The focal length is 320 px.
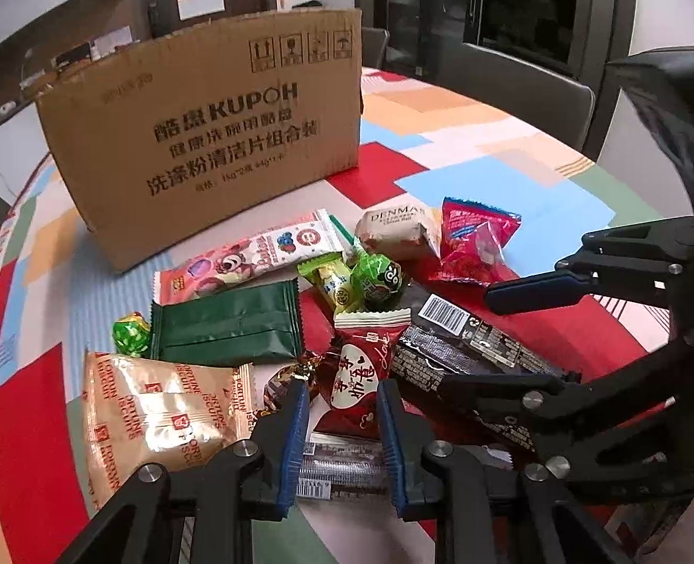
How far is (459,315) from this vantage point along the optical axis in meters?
0.157

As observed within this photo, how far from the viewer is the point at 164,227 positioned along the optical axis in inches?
8.06

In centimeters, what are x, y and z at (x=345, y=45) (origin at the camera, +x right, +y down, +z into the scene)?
(-0.1, -17.6, 19.2)

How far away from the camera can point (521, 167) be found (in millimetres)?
315

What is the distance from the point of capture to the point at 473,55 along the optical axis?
567mm

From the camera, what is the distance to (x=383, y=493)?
10.4 cm

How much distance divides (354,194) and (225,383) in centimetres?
18.2

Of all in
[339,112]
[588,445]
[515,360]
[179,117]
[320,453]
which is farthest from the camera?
[339,112]

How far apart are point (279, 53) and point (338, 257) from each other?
0.475ft

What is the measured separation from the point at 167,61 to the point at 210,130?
2.34 inches

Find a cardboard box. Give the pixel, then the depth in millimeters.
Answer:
(206, 145), 188 millimeters

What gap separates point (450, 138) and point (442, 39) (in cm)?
148.8

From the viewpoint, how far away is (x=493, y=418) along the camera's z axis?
0.331 feet

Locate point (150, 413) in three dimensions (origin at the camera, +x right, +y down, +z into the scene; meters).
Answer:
(-0.074, 0.048, 0.097)

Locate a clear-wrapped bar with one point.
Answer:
[343,467]

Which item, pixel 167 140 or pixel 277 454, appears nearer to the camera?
pixel 277 454

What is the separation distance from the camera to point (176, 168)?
0.184 metres

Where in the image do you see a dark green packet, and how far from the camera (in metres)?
(227, 323), 0.164 metres

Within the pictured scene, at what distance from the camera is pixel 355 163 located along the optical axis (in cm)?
28.4

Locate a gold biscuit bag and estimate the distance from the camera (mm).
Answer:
(154,417), 97 mm

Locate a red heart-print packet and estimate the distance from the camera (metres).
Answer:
[358, 375], 0.127 metres

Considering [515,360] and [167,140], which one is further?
[167,140]
